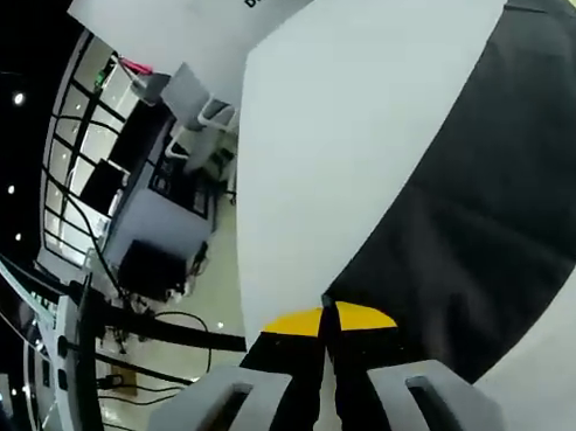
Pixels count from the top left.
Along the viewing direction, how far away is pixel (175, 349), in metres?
1.771m

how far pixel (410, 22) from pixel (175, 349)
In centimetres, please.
238.8cm

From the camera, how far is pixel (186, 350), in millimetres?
1644mm

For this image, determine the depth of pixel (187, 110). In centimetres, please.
165.7cm

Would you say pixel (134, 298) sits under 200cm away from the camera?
no

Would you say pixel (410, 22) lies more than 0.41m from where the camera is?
no

